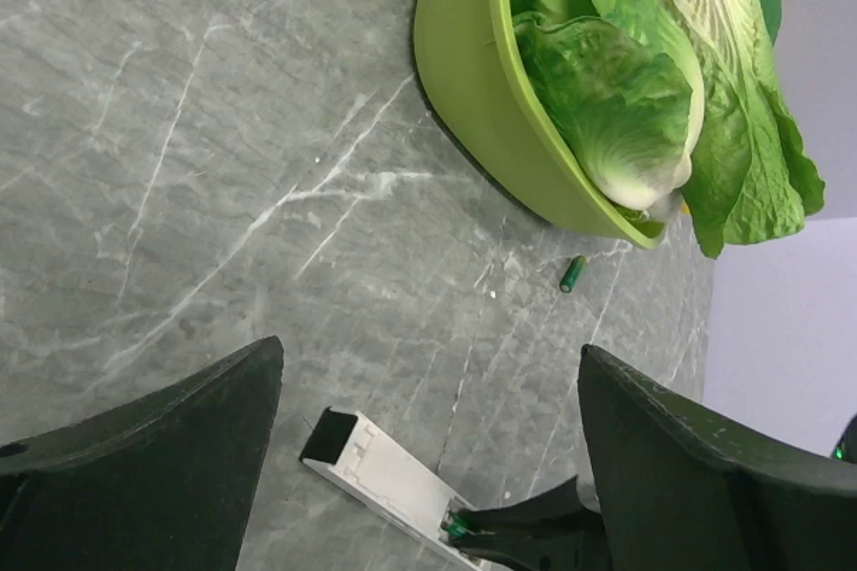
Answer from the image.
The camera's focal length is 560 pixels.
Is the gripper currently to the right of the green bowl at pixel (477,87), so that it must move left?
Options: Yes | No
No

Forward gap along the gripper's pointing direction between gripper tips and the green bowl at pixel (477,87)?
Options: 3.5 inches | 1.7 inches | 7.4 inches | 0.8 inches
7.4 inches

